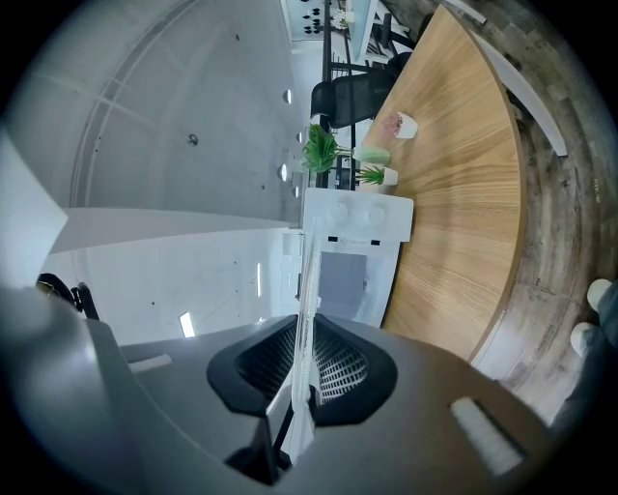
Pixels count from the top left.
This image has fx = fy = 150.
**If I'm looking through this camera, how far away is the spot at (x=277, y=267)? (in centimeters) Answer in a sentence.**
The range from the camera to the spot at (x=277, y=267) is 523.8 centimeters.

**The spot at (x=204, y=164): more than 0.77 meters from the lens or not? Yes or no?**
Yes

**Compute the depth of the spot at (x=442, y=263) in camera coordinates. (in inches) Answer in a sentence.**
The spot at (x=442, y=263) has a depth from the camera of 8.0 inches.

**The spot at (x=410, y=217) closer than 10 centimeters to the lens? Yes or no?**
No

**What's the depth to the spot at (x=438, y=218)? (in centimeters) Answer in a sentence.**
The depth of the spot at (x=438, y=218) is 21.5 centimeters.

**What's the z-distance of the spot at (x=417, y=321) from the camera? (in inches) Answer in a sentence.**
The depth of the spot at (x=417, y=321) is 9.6 inches.

